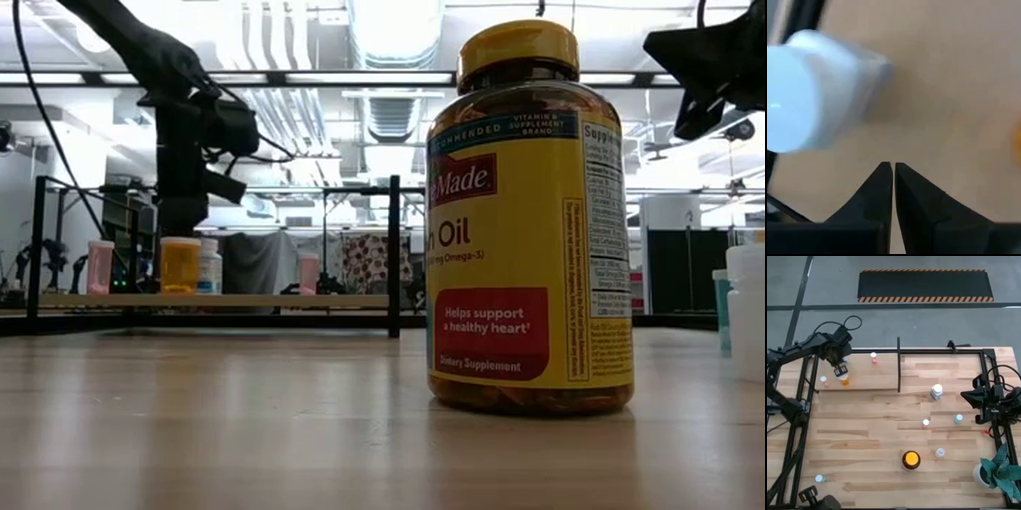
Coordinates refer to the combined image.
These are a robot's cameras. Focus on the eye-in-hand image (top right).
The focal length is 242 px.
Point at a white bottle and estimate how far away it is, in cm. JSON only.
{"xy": [802, 91], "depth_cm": 8.1}
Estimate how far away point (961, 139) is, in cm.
15.1
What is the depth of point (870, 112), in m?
0.16
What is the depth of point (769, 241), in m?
0.04
